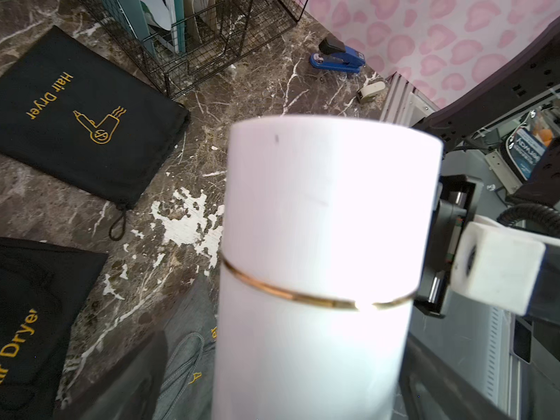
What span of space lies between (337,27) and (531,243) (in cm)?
78.7

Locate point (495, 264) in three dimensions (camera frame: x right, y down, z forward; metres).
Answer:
(0.094, 0.022, 0.103)

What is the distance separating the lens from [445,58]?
63.1 cm

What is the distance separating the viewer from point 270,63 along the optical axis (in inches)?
21.07

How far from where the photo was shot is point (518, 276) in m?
0.096

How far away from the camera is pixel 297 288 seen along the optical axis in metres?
0.055

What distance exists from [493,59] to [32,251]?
979 millimetres

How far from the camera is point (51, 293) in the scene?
0.274 m

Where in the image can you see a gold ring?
[289, 294]

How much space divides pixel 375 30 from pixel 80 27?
681 millimetres

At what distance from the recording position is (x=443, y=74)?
0.662m

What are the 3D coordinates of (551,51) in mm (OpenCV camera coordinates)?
(327, -179, 284)

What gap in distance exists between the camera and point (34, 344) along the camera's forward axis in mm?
252

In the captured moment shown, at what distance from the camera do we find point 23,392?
241 mm

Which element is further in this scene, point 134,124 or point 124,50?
point 124,50

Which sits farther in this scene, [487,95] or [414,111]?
[414,111]

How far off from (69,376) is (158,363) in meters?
0.354

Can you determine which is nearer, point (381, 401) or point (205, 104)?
point (381, 401)
